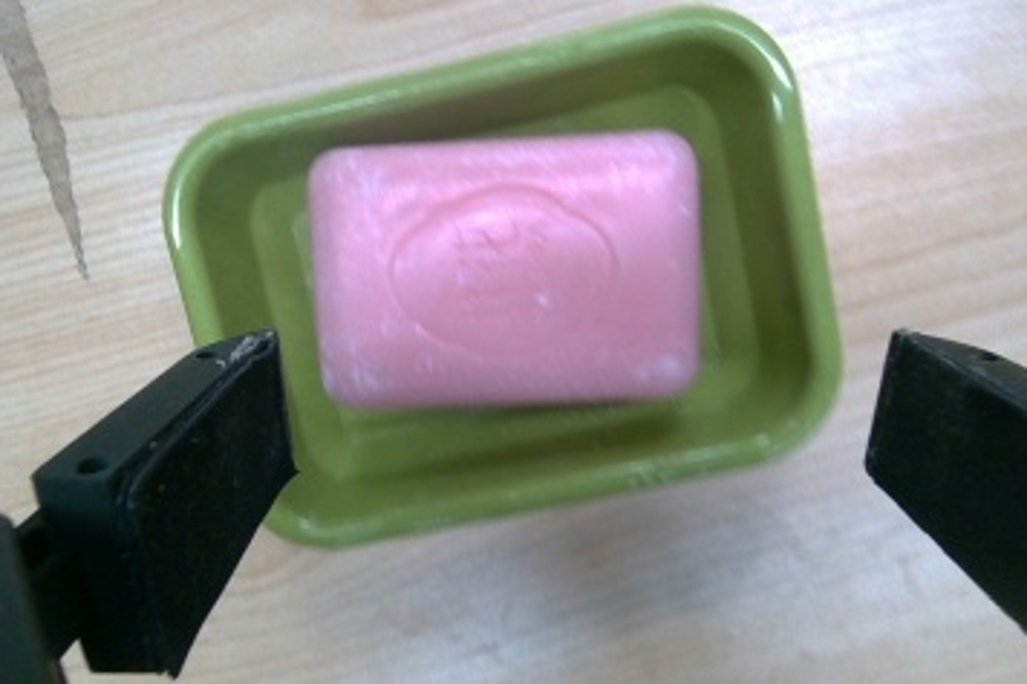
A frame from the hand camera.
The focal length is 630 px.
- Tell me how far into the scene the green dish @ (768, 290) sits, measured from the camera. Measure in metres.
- 0.135 m
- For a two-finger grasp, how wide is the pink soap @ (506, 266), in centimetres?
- 5.1 cm
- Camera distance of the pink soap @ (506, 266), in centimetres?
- 11.7 cm
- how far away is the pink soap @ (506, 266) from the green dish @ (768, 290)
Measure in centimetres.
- 5.9 cm
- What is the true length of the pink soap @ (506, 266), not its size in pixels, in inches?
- 2.9 in
